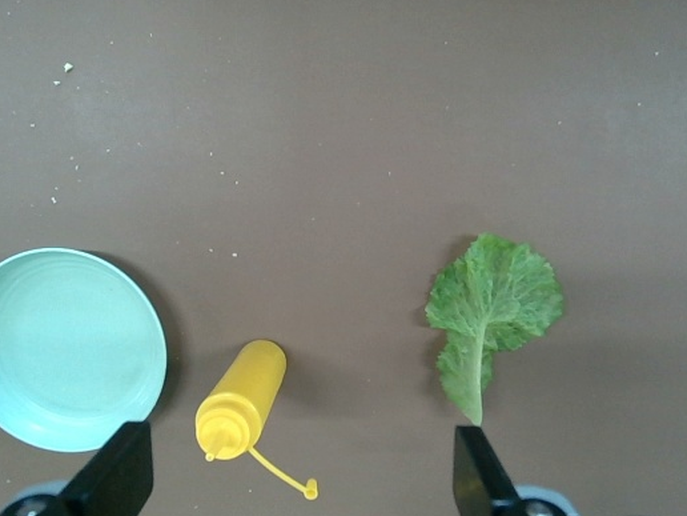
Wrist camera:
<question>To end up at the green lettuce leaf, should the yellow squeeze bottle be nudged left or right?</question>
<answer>Right.</answer>
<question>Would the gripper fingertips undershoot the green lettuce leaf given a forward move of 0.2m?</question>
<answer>Yes.</answer>
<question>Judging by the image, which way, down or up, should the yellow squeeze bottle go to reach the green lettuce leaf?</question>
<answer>Up.</answer>
